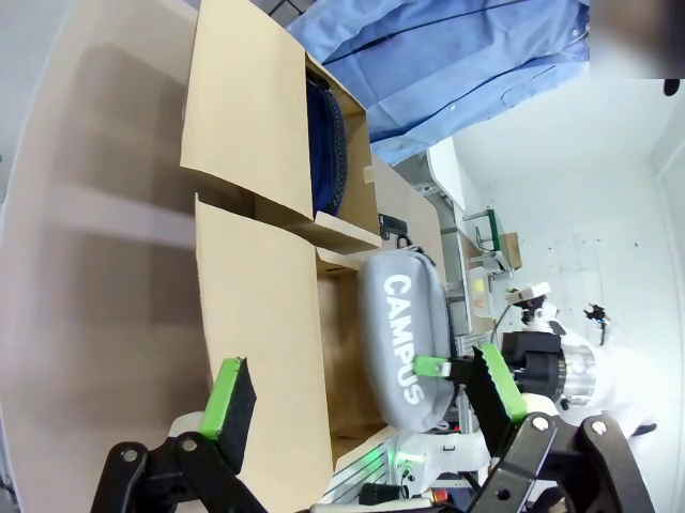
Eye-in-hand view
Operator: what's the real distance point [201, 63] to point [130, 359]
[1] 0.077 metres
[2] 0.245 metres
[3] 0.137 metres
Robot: [2]
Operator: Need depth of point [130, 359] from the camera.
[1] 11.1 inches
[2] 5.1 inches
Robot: [1]
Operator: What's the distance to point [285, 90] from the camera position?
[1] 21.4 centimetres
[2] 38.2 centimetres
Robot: [2]
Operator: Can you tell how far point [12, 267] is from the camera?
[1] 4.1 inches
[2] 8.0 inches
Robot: [2]
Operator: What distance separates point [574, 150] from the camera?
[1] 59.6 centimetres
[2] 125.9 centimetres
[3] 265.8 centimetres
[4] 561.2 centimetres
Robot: [3]
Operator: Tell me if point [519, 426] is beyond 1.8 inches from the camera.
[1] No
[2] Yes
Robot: [2]
